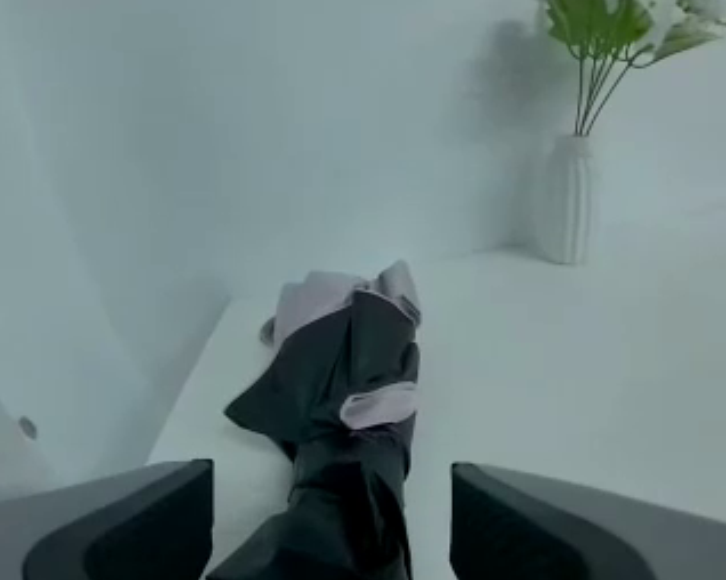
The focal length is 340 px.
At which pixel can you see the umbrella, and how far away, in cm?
(329, 409), 14.4 cm

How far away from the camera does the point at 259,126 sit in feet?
1.04

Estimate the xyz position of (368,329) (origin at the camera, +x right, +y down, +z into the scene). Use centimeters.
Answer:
(0.3, 2.1, 17.9)

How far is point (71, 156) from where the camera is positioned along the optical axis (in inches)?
11.93

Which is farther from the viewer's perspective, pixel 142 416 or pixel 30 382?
pixel 142 416

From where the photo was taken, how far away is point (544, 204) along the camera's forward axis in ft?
1.10

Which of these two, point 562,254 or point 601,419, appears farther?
point 562,254

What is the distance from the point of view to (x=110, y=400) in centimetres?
37.3

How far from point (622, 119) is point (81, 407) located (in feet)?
2.33

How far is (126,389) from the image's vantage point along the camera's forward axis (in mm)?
409

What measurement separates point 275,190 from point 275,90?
0.10 m

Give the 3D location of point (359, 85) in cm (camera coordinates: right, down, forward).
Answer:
(0.0, -19.8, 30.9)

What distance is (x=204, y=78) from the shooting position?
29.1 cm

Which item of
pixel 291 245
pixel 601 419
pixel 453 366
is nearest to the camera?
pixel 601 419

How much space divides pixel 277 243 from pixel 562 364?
29.5 cm

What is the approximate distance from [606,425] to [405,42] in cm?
34.9

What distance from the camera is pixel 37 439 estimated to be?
9.79 inches

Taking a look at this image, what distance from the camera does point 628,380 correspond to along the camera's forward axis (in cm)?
19.1
